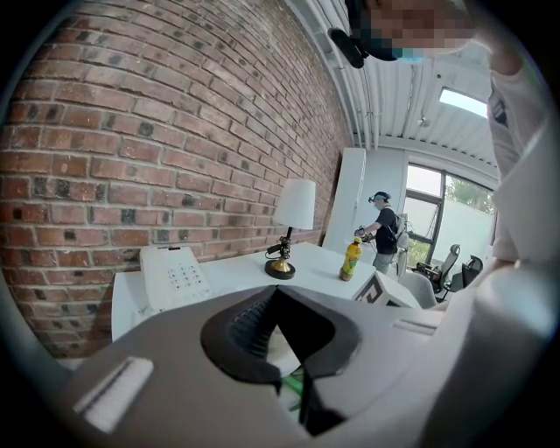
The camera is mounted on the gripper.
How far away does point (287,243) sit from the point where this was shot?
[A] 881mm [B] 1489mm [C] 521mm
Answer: [C]
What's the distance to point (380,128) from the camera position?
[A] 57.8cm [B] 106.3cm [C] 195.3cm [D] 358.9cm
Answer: [C]
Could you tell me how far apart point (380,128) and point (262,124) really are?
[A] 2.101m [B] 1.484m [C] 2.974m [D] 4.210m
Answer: [C]
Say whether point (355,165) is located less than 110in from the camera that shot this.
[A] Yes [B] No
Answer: [A]
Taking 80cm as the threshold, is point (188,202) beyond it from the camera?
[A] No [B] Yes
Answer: [A]
